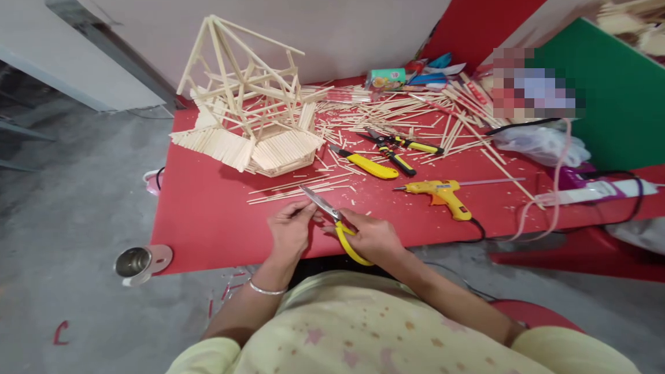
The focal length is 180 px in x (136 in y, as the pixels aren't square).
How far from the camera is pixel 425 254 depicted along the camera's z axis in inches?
41.40

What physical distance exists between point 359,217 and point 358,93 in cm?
44.3

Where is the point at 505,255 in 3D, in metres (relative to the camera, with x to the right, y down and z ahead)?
(0.846, 0.454, 1.069)

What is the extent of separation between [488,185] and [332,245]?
37.5 cm

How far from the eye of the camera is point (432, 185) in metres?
0.413

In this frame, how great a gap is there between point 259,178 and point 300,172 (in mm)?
102

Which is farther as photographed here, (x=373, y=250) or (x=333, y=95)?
(x=333, y=95)

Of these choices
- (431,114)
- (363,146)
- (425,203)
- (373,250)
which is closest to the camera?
(373,250)

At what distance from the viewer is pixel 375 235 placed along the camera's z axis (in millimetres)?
291

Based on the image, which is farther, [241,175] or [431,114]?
[431,114]

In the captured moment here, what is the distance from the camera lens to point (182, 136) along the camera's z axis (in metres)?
0.259

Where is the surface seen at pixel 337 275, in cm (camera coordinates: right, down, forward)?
(0.7, 25.8, 41.7)

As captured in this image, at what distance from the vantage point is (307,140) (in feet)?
0.924

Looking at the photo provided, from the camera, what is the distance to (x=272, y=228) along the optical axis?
11.27 inches

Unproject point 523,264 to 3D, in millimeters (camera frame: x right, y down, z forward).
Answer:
(915, 503, 1059)

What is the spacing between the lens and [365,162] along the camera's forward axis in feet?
1.404

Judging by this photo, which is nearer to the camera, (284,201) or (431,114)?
(284,201)

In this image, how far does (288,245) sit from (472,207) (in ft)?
1.274

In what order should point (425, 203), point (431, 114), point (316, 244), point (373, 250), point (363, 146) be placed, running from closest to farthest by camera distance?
1. point (373, 250)
2. point (316, 244)
3. point (425, 203)
4. point (363, 146)
5. point (431, 114)

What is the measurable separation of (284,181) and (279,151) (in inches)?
5.91

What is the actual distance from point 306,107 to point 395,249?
348 mm

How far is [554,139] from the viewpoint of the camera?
41.9cm

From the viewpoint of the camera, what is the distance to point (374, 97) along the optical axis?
504 millimetres
